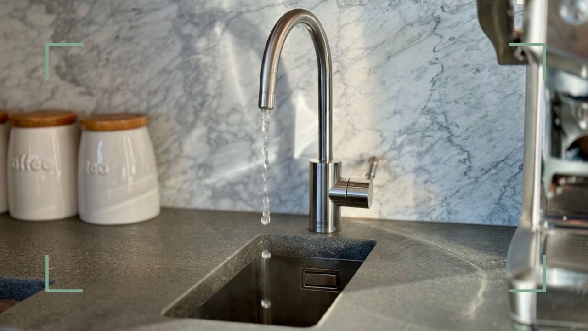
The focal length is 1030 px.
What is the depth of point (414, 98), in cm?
150.6
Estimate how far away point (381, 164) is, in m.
1.537
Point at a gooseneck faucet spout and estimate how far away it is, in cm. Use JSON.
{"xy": [325, 165], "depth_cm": 146.7}
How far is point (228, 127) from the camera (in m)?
1.596
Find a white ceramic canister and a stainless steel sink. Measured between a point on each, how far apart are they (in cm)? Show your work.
White ceramic canister: at (116, 170), depth ≈ 154.1 cm
Stainless steel sink: at (277, 281), depth ≈ 147.2 cm
Difference in the image plane ≈ 28.8 cm
Depth difference = 154.1 - 147.2 = 6.9 cm
Distance = √(difference in the image plane² + depth difference²) = √(28.8² + 6.9²) = 29.6 cm
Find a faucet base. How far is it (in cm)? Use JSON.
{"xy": [320, 196], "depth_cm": 147.7}
